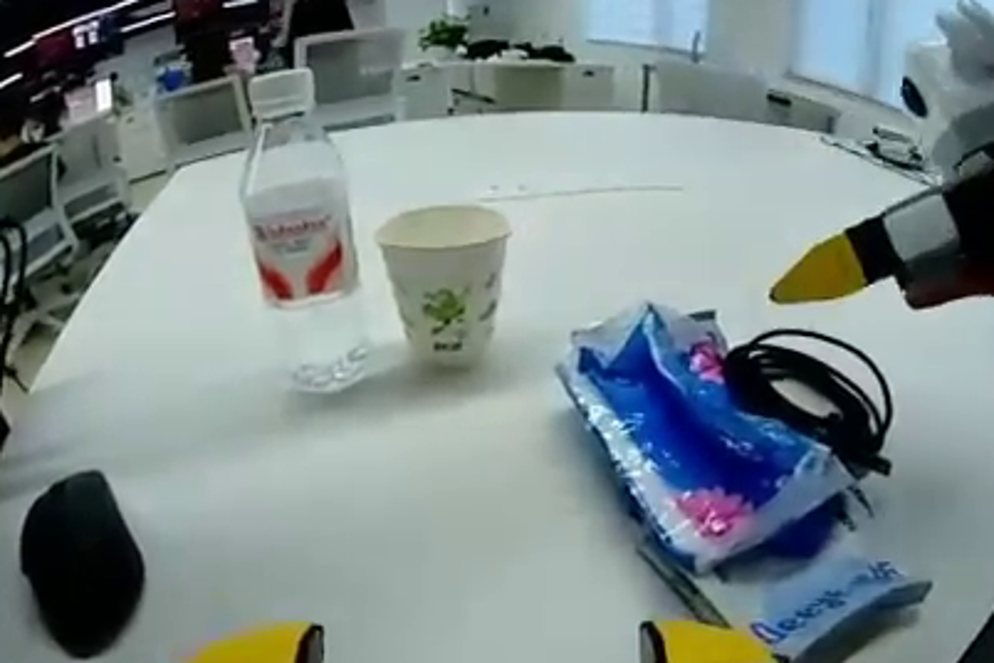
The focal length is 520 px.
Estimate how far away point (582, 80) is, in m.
2.968
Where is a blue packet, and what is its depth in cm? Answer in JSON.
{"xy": [723, 483], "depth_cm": 19.8}
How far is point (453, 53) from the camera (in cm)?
308.4
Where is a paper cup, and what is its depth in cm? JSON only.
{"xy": [443, 253], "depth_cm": 25.3}
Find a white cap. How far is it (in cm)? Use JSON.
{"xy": [283, 92], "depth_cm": 19.8}
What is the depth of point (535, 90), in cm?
315.9
